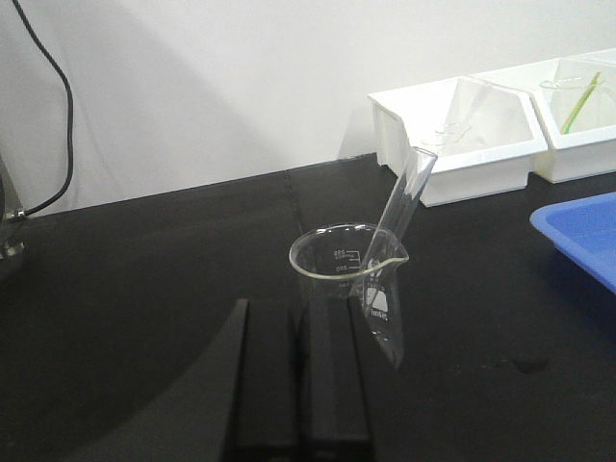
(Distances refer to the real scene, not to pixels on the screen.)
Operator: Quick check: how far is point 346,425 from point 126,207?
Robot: That's roughly 77.7 cm.
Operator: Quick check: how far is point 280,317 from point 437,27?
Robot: That's roughly 78.0 cm.
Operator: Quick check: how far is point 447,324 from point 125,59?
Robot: That's roughly 62.9 cm.
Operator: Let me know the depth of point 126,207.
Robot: 79.1 cm.
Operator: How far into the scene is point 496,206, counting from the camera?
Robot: Roughly 57.1 cm from the viewpoint.
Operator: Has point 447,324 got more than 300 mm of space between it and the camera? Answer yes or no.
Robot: Yes.
